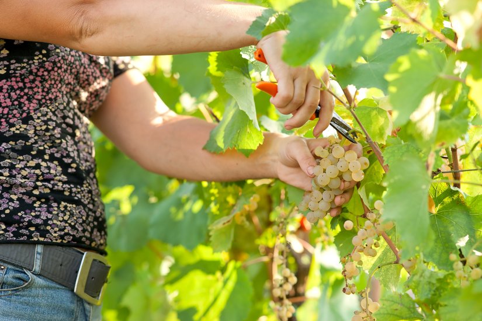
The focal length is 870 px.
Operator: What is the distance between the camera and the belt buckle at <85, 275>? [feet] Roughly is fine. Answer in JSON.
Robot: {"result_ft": 4}
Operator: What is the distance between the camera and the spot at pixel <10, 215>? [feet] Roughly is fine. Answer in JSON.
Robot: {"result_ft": 4}
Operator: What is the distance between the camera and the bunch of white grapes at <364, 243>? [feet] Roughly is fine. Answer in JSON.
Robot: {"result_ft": 4}
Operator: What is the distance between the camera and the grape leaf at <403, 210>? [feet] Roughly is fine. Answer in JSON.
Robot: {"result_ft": 3}
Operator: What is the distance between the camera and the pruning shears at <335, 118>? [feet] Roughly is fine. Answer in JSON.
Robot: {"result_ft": 4}
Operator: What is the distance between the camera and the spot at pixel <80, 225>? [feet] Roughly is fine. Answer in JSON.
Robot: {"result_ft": 4}
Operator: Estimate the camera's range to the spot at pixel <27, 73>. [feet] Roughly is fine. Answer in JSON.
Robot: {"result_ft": 4}
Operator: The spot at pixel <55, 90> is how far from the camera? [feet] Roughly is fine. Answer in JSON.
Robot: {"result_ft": 4}
